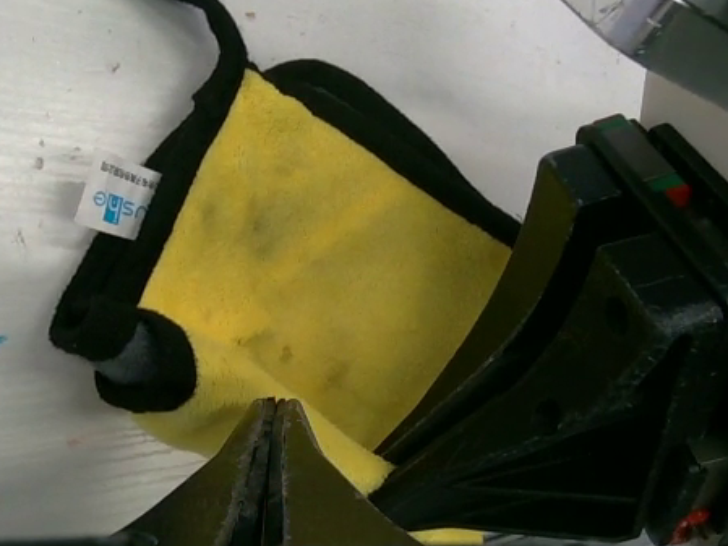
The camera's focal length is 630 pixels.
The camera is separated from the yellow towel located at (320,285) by 214 mm.
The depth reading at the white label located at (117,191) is 173 mm.
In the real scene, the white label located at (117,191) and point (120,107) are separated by 27 mm, point to point.
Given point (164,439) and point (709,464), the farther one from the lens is point (164,439).
